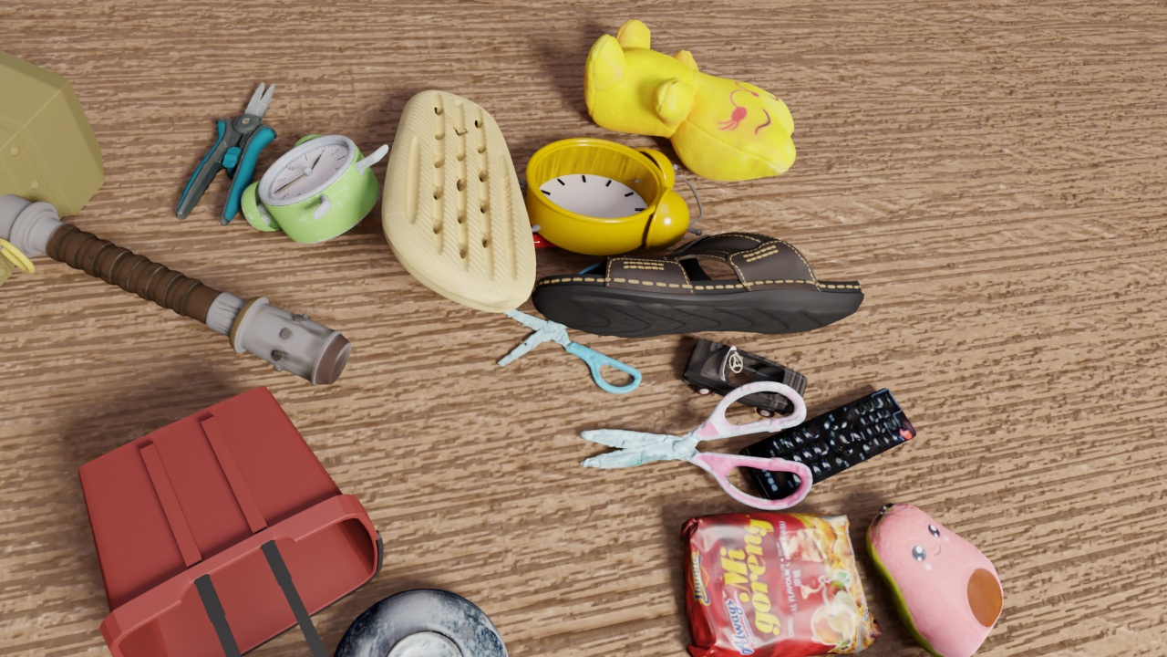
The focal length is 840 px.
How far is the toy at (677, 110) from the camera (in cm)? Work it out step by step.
Opposite edges: (588, 54), (792, 166)
Physical size parallel to the image plane ≈ 20.3 cm
Size in pixels = √((792 − 588)² + (166 − 54)²) = 233 px
Depth = focal length × physical size ÷ size in pixels = 840 × 20.3 ÷ 233 = 73.2 cm
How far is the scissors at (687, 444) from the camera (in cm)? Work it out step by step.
Opposite edges: (582, 465), (805, 465)
Physical size parallel to the image plane ≈ 16.5 cm
Size in pixels = 805 − 582 = 223 px
Depth = focal length × physical size ÷ size in pixels = 840 × 16.5 ÷ 223 = 62.2 cm
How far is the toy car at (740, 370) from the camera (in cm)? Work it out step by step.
Opposite edges: (691, 353), (804, 393)
Physical size parallel to the image plane ≈ 9.3 cm
Size in pixels = √((804 − 691)² + (393 − 353)²) = 120 px
Depth = focal length × physical size ÷ size in pixels = 840 × 9.3 ÷ 120 = 65.1 cm
